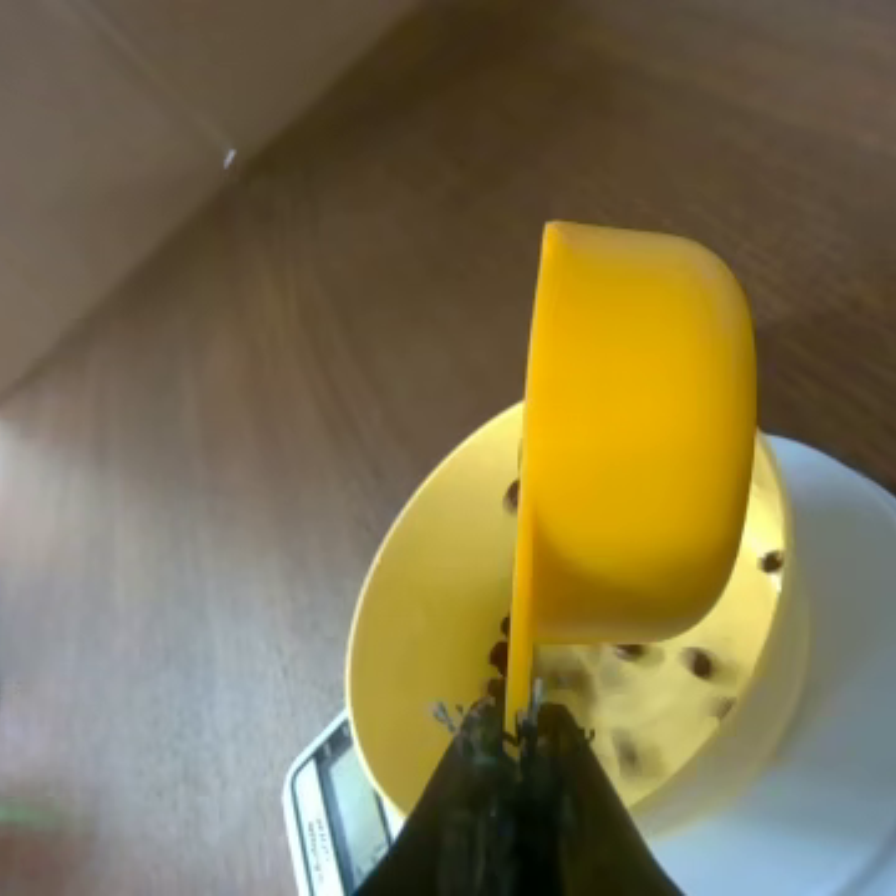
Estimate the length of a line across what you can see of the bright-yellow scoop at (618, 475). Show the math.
Physical span ≈ 2.9 cm
Endpoints: (520, 469), (749, 485)
Span in pixels = sqrt((749 - 520)^2 + (485 - 469)^2) = 230 px
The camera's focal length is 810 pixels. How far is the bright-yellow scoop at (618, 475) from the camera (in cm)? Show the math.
Depth = focal length * physical span / span in pixels = 810 * 2.9 / 230 = 10.2 cm
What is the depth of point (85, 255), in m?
0.84
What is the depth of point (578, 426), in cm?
9.8
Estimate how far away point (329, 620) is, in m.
0.36
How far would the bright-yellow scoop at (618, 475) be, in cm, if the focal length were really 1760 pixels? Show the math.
Depth = focal length * physical span / span in pixels = 1760 * 2.9 / 230 = 22.2 cm
